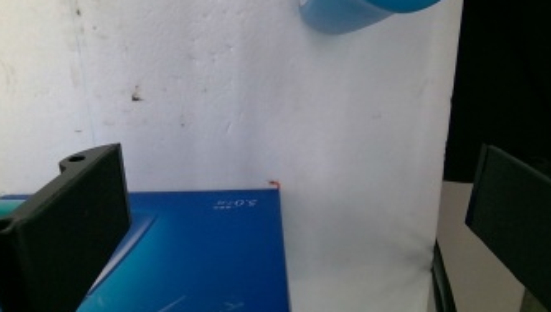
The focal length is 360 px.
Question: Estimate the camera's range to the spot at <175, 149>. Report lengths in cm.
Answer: around 30 centimetres

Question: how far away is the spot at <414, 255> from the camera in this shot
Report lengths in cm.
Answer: around 34 centimetres

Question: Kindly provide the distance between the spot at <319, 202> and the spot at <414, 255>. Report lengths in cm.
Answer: around 11 centimetres

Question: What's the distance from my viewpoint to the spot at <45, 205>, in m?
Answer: around 0.06 metres

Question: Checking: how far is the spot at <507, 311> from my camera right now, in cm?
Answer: around 114 centimetres

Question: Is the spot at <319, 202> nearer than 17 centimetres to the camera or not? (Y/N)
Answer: N

